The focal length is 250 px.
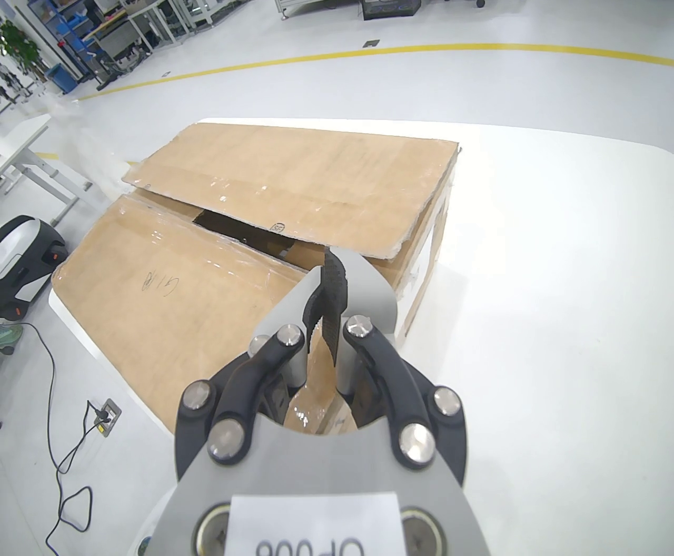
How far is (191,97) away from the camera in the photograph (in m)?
2.332

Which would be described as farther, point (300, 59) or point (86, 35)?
point (86, 35)

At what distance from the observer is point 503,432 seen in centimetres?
21.3

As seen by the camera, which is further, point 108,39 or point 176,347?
point 108,39

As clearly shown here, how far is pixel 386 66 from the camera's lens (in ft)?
5.459

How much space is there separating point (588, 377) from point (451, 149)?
24.3 centimetres

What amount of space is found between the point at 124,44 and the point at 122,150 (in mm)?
2945

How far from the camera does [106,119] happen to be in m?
2.797

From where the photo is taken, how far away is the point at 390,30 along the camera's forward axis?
74.84 inches

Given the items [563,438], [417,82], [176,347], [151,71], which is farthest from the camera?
[151,71]

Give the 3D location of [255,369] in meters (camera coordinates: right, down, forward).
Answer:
(-0.022, 0.030, 0.074)

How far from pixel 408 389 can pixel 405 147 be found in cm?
16.6

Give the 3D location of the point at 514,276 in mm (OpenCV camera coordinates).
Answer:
(204, 10, 271)

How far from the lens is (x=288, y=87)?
1.884m

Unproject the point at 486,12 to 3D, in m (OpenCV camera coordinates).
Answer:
(1.178, -1.911, 1.699)

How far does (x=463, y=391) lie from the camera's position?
0.777 ft

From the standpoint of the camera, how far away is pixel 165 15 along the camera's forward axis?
3.385m

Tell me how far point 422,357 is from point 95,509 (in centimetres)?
139.6

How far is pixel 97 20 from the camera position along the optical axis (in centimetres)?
334.4

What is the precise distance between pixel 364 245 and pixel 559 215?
30.1cm

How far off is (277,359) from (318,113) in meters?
1.843

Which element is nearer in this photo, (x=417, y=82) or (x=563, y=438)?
(x=563, y=438)

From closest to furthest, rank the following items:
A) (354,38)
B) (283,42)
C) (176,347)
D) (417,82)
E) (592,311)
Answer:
(176,347), (592,311), (417,82), (354,38), (283,42)
